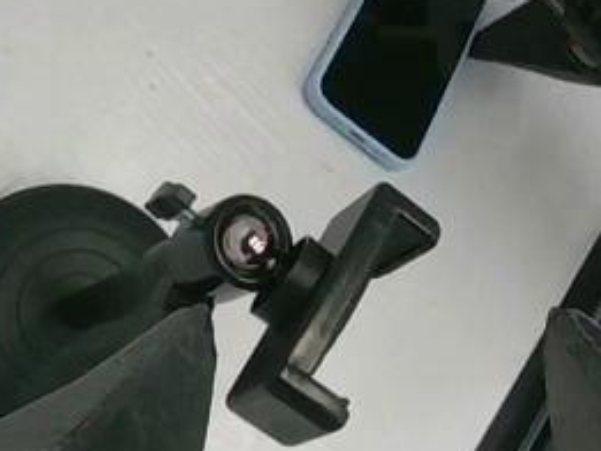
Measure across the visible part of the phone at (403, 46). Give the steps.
Actual size ≈ 7.4 cm
Opposite edges: (347, 13), (454, 77)
Size in pixels = √((454 − 347)² + (77 − 13)²) = 125 px
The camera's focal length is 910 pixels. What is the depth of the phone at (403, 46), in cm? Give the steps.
Distance = focal length × actual size ÷ size in pixels = 910 × 7.4 ÷ 125 = 53.9 cm
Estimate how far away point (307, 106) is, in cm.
48.0
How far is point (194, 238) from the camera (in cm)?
24.5
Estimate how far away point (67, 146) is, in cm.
40.0
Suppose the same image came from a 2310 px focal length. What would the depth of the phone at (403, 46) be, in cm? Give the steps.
Distance = focal length × actual size ÷ size in pixels = 2310 × 7.4 ÷ 125 = 136.8 cm
